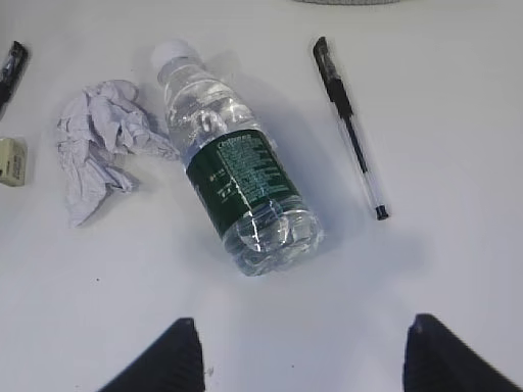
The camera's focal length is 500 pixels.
Could you work out how far sideways the hand must move to line up with the waste paper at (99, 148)? Roughly is fine.
141 mm left, more or less.
What's the remaining forward stroke to the eraser? Roughly is fine.
About 268 mm along the axis.
Give me the fingertip distance to the bottle. Roughly is fine.
The bottle is 207 mm away.
Does the end effector need a leftward or rightward shift to align with the eraser?
It's left for the eraser.
